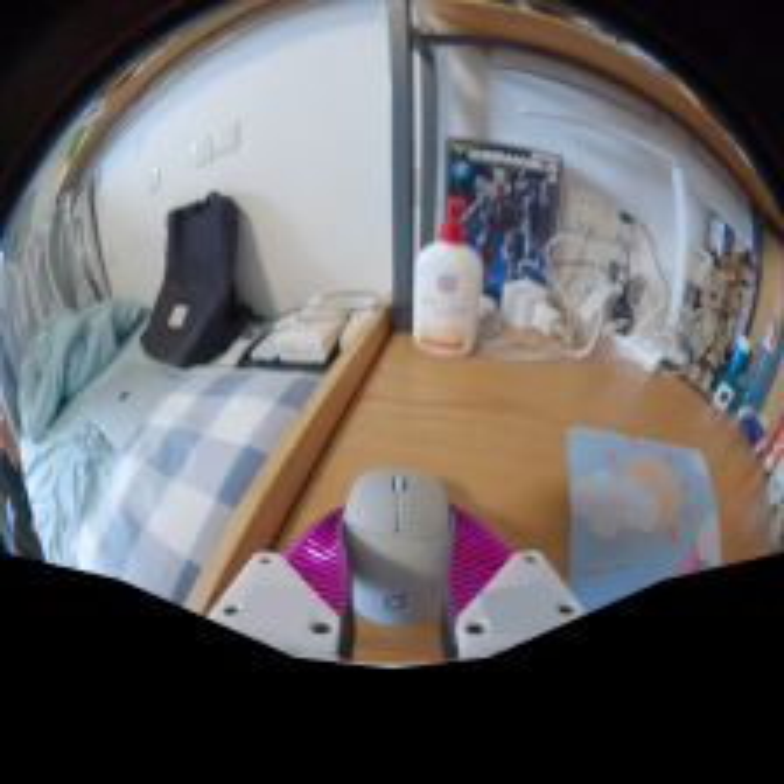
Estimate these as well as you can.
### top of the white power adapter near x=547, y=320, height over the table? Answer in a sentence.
The top of the white power adapter near x=547, y=320 is 4.5 centimeters above the table.

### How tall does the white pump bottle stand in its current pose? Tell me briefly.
The white pump bottle stands 16.3 centimeters high.

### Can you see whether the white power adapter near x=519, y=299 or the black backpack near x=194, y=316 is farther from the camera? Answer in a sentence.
Between the white power adapter near x=519, y=299 and the black backpack near x=194, y=316, the greater distance from the camera belongs to the black backpack.

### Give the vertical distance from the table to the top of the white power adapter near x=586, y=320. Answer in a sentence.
Measured up from the table, the highest point of the white power adapter near x=586, y=320 is at 10.3 centimeters.

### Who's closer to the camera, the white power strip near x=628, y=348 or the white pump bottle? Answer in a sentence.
The nearer to the camera, of the white power strip near x=628, y=348 and the white pump bottle, is the white pump bottle.

